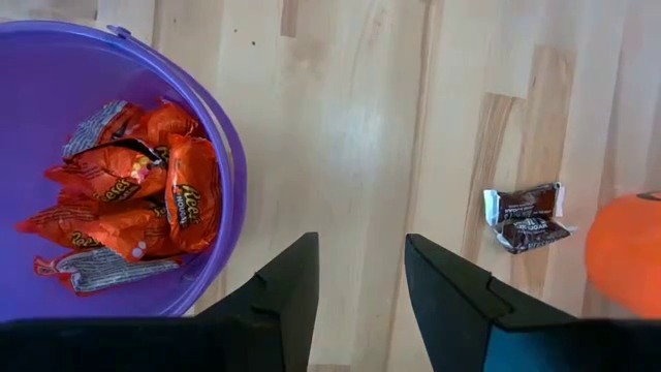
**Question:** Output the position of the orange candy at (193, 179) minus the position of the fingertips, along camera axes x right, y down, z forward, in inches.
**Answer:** (-3.6, -1.0, 3.2)

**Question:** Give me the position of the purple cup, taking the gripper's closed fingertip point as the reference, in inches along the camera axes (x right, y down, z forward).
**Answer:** (-5.5, -3.2, 2.2)

